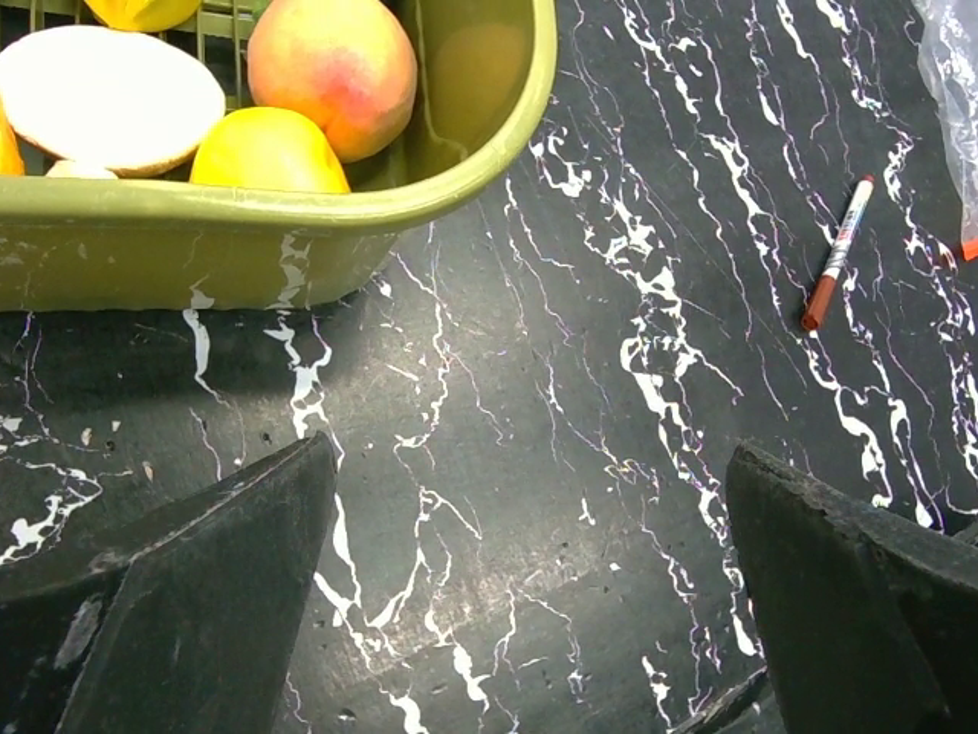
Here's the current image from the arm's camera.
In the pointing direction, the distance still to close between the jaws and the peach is 182 millimeters.
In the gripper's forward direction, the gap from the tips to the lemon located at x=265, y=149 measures 141 millimeters.
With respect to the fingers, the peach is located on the left.
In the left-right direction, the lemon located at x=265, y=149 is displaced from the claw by 101 millimeters left.
